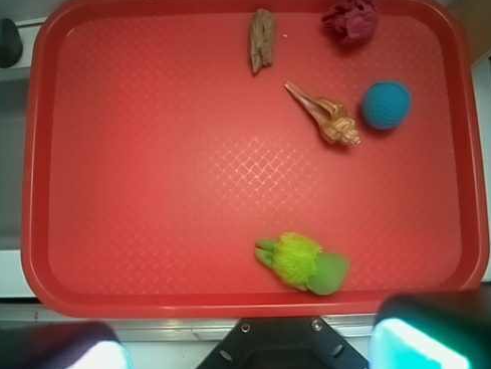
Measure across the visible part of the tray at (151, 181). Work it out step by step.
Real size ≈ 39.9 cm
Edge pixels: (25, 154), (479, 147)
Apparent size = √((479 − 25)² + (154 − 147)²) = 454 px
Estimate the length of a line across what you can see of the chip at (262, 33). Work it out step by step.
Real size ≈ 5.5 cm
Edge pixels: (262, 8), (262, 68)
Apparent size = 68 − 8 = 60 px
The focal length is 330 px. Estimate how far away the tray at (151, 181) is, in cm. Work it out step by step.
Distance from the camera = focal length × real size ÷ apparent size = 330 × 39.9 ÷ 454 = 29.0 cm
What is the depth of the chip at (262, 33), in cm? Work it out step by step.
Distance from the camera = focal length × real size ÷ apparent size = 330 × 5.5 ÷ 60 = 30.2 cm
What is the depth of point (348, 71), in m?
0.300
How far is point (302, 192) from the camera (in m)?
0.291
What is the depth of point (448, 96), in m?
0.298
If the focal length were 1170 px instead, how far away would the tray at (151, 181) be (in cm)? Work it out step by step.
Distance from the camera = focal length × real size ÷ apparent size = 1170 × 39.9 ÷ 454 = 102.8 cm
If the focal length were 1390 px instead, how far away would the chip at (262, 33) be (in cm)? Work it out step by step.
Distance from the camera = focal length × real size ÷ apparent size = 1390 × 5.5 ÷ 60 = 127.4 cm
